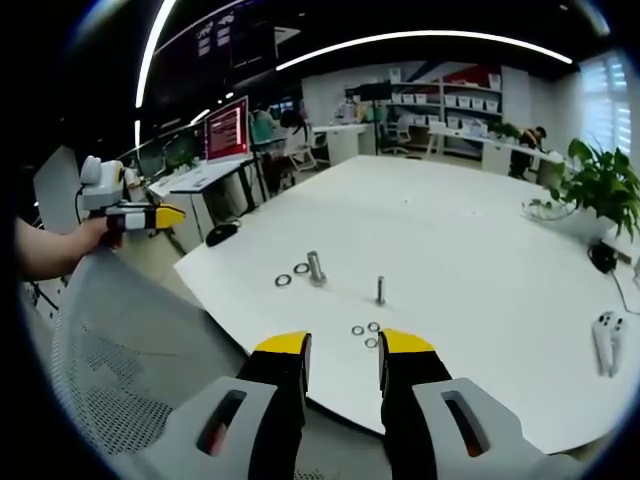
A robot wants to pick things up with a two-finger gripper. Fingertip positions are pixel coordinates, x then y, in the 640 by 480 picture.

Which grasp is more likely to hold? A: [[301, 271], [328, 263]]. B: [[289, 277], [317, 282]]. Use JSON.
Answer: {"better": "A", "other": "misses"}

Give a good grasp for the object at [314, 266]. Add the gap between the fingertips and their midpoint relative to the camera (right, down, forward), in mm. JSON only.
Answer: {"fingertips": [[303, 268], [326, 264]], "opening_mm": 43, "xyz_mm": [-36, 50, 382]}

